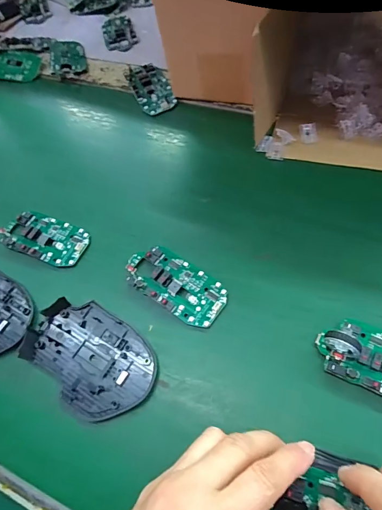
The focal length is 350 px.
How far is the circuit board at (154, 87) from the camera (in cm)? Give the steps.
Endpoints: (136, 65), (156, 116)
Actual span ~ 6.9 cm
Span in pixels = sqrt((156 - 136)**2 + (116 - 65)**2) = 55 px
Depth = focal length * actual span / span in pixels = 350 * 6.9 / 55 = 43.9 cm
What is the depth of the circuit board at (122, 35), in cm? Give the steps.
Endpoints: (102, 33), (136, 33)
Actual span ~ 5.0 cm
Span in pixels = 136 - 102 = 34 px
Depth = focal length * actual span / span in pixels = 350 * 5.0 / 34 = 51.5 cm
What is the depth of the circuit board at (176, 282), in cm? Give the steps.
Endpoints: (131, 255), (219, 315)
Actual span ~ 9.4 cm
Span in pixels = sqrt((219 - 131)**2 + (315 - 255)**2) = 107 px
Depth = focal length * actual span / span in pixels = 350 * 9.4 / 107 = 30.7 cm
